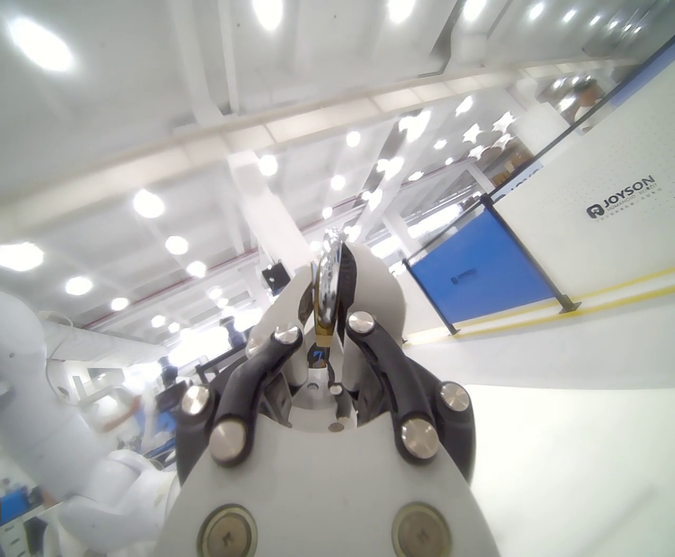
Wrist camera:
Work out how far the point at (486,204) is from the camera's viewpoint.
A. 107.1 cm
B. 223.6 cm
B.
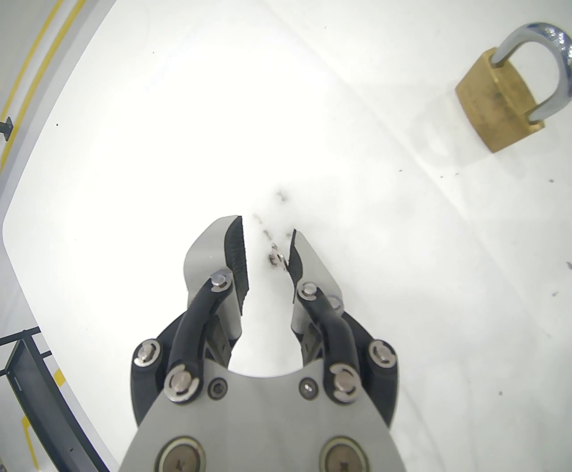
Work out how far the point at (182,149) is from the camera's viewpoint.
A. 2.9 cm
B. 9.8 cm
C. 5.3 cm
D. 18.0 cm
D.
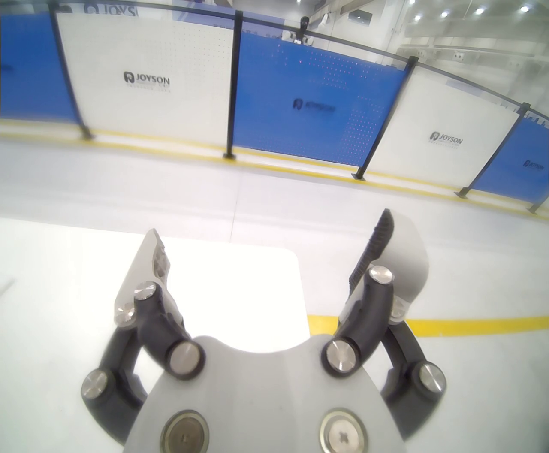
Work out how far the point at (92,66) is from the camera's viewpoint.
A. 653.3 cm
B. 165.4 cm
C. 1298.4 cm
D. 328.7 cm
B.
